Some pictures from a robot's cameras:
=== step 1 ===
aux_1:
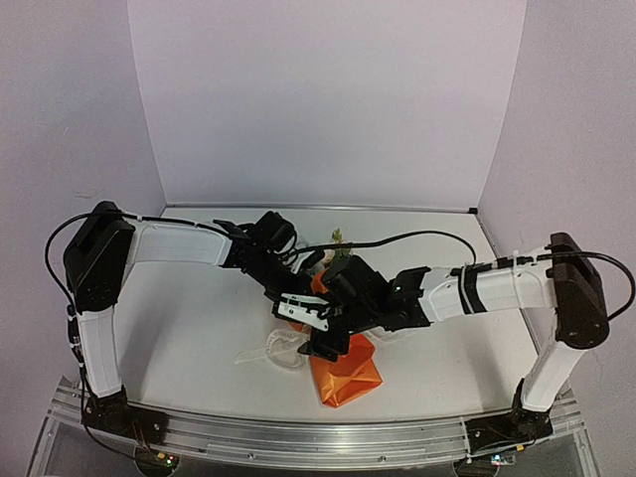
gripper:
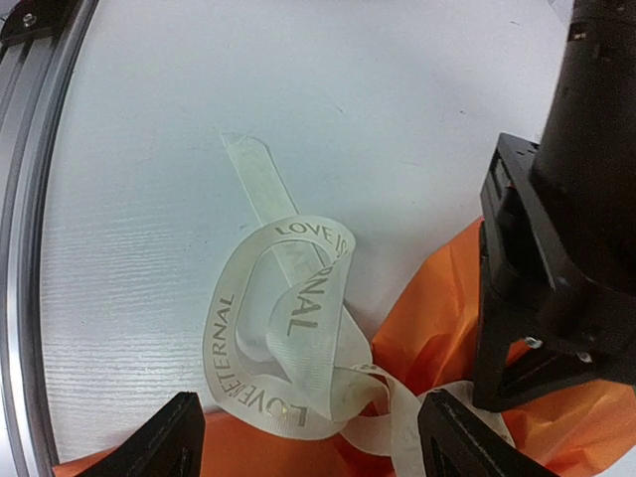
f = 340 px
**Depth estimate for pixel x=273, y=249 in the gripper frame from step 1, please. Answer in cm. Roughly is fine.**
Approximately 20 centimetres

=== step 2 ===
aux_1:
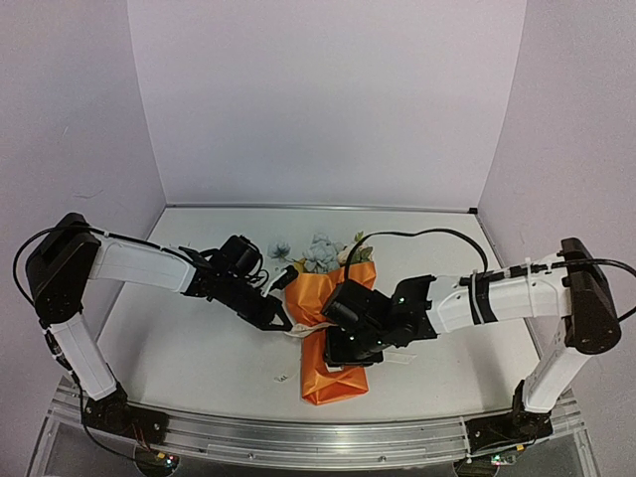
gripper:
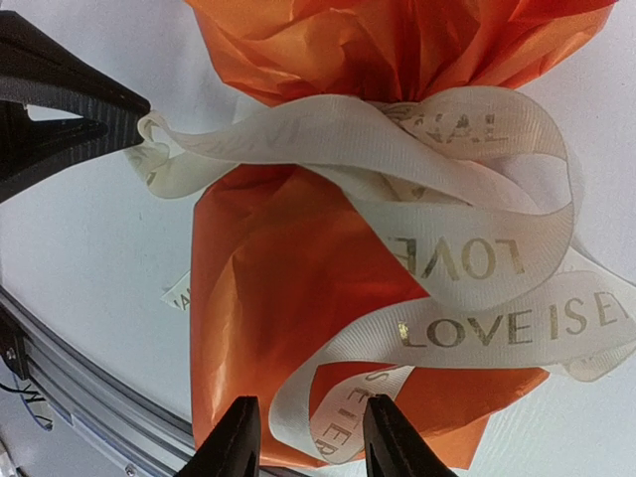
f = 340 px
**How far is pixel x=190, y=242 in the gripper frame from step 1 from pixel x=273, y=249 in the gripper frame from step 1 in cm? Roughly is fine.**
Approximately 5 centimetres

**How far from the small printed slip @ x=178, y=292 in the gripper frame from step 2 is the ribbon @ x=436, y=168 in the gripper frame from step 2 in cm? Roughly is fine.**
Approximately 17 centimetres

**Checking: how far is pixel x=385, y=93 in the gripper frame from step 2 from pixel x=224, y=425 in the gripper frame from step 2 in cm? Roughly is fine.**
Approximately 10 centimetres

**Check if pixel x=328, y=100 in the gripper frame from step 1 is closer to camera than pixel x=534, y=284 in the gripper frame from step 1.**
Nope

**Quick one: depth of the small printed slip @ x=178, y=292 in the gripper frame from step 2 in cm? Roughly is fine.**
Approximately 19 centimetres

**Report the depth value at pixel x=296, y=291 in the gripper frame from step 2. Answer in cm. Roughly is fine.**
Approximately 9 centimetres

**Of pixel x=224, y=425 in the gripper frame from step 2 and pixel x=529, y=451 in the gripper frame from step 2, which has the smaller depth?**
Pixel x=224, y=425 in the gripper frame from step 2

